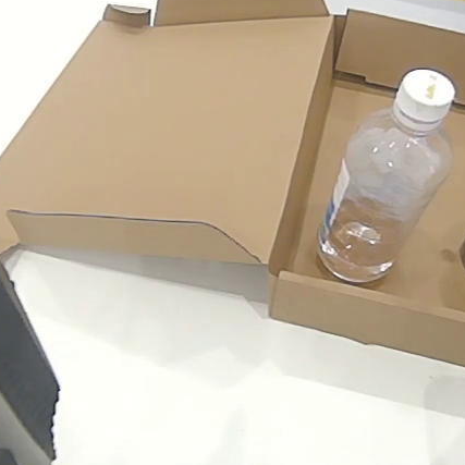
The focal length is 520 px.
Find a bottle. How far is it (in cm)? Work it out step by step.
Pixel: (395, 167)
Edge pixels: (346, 149), (429, 200)
Span in pixels = sqrt((429 - 346)**2 + (200 - 149)**2) = 97 px
True span ~ 6.1 cm
Depth = focal length * true span / span in pixels = 520 * 6.1 / 97 = 32.7 cm
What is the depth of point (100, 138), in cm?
47.1
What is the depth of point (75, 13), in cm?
61.0
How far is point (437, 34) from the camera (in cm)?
51.3
